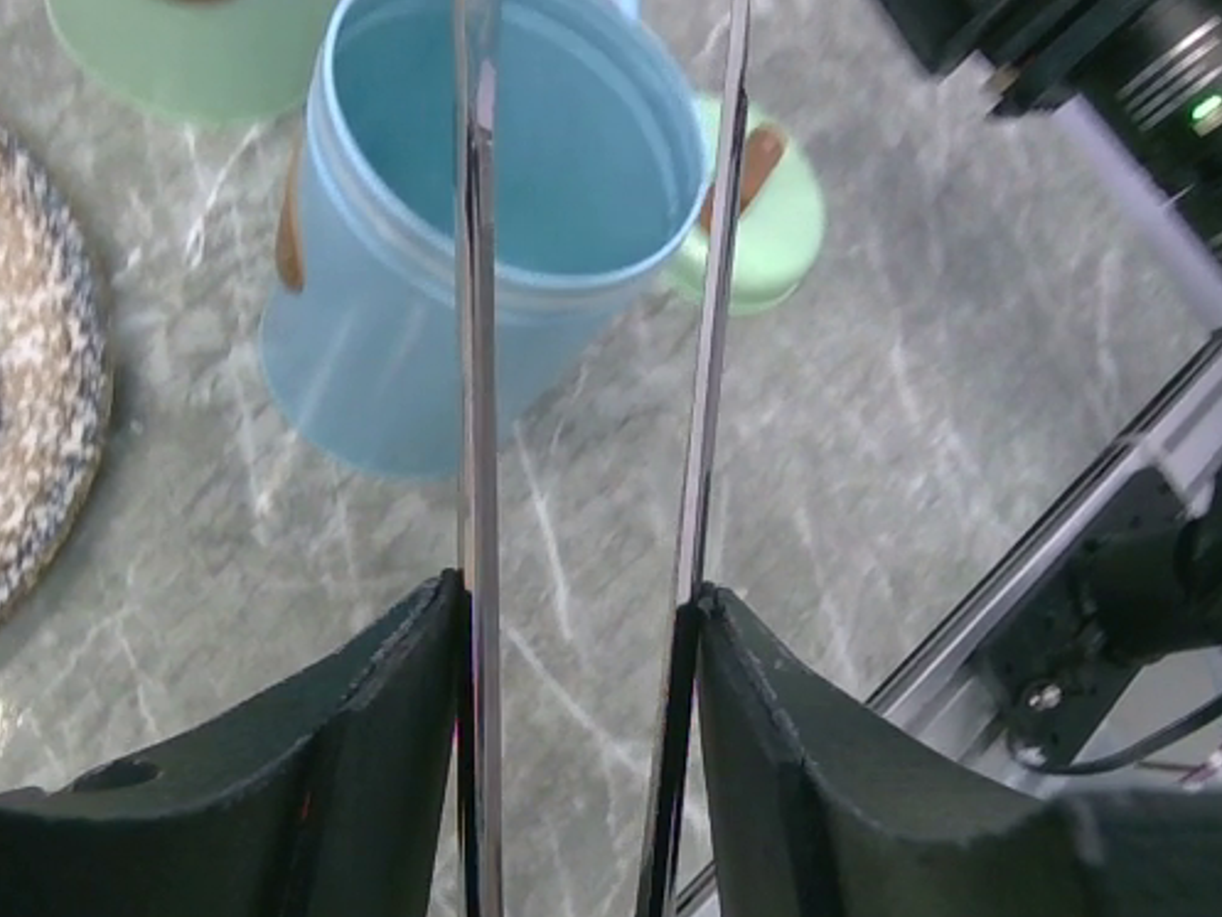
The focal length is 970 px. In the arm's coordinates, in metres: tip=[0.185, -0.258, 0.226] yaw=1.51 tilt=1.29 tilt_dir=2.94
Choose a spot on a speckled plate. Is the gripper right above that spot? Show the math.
Speckled plate: at (8, 510)
Where the gripper would land: (331, 743)
Error right in the image: about -0.110 m
Error up in the image: about 0.062 m
Image right, in the arm's axes = (cos(yaw), sin(yaw)) = (cos(1.51), sin(1.51)) = (0.061, 0.998)
Image up, in the arm's axes = (-sin(yaw), cos(yaw)) = (-0.998, 0.061)
Move = error right * image right + error up * image up = -0.110 * (0.061, 0.998) + 0.062 * (-0.998, 0.061) = (-0.069, -0.106) m
Target = tip + move = (0.185, -0.258) + (-0.069, -0.106) = (0.116, -0.364) m
Length of the move = sqrt((-0.069)^2 + (-0.106)^2) = 0.126 m
Lined up (within 0.02 m)? 0.126 >= 0.02, so no
